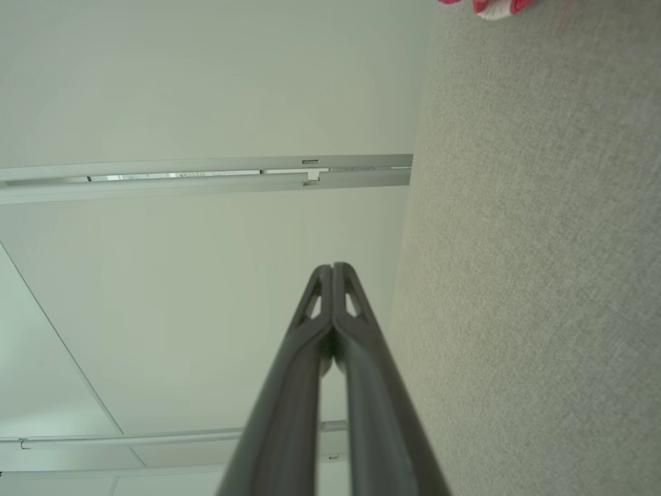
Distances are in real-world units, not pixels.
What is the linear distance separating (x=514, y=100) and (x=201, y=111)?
0.60m

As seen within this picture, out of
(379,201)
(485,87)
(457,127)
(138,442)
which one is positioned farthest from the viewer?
(138,442)

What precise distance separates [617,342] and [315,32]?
64.6cm

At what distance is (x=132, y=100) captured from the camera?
626 millimetres

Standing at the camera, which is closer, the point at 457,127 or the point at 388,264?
the point at 457,127

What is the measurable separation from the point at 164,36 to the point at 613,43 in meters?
0.66

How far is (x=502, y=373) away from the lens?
22.6cm

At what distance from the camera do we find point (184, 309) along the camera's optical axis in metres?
0.88

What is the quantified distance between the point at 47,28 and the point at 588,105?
0.78 m

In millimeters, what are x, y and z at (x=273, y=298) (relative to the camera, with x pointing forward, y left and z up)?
(903, 147, -135)

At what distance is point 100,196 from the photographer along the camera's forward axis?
70.2cm

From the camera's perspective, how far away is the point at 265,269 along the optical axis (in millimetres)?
855

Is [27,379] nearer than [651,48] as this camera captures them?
No

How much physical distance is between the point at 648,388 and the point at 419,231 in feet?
0.85

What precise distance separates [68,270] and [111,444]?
0.73 metres

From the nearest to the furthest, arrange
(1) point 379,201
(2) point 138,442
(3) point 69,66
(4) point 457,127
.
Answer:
1. (4) point 457,127
2. (3) point 69,66
3. (1) point 379,201
4. (2) point 138,442

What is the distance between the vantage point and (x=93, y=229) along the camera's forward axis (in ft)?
2.42

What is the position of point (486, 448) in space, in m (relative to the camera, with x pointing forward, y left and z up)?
(0.252, -0.116, -0.148)

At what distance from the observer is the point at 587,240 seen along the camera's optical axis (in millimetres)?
157

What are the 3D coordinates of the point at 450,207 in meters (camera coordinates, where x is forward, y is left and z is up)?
(0.293, -0.103, 0.035)

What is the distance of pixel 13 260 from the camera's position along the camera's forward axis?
743 millimetres

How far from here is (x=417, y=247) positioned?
39.1 centimetres

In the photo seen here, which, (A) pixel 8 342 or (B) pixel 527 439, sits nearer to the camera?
(B) pixel 527 439
